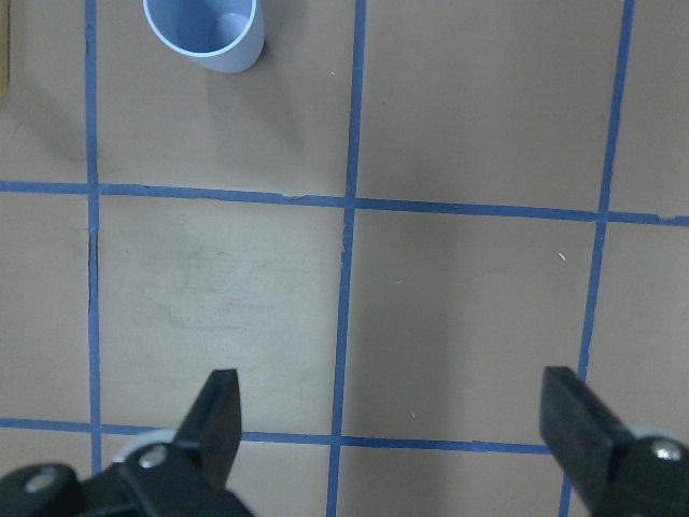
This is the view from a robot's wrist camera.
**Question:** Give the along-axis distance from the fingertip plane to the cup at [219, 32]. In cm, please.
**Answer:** Approx. 32.8 cm.

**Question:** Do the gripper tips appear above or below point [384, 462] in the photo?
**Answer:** The gripper tips appear above point [384, 462] in the photo.

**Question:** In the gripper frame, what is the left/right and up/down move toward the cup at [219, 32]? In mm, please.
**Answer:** The alignment correction needed for the cup at [219, 32] in the tool frame is 138 mm to the left and 174 mm up.

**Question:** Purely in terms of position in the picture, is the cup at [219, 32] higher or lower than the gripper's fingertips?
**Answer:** In the picture, the cup at [219, 32] appears higher than the gripper's fingertips.

